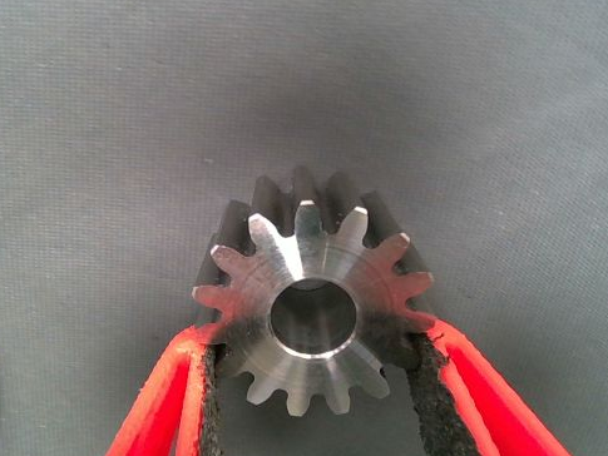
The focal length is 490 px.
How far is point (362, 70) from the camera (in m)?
0.092
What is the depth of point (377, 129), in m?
0.095
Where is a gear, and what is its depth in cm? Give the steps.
Location: (311, 301)
Edge pixels: (229, 207), (385, 379)
Span in pixels = √((385 - 229)² + (379 - 207)²) = 232 px
True span ≈ 4.4 cm
Depth = focal length × true span / span in pixels = 490 × 4.4 / 232 = 9.3 cm
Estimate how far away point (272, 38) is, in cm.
9.1
